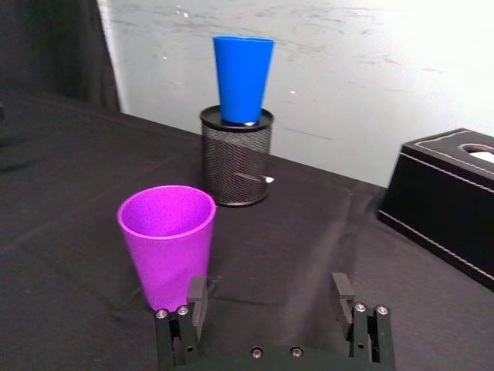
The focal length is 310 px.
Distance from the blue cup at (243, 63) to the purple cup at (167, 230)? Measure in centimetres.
17.2 cm
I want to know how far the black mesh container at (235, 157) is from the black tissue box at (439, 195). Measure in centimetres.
20.4 cm
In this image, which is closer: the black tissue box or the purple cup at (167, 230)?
The purple cup
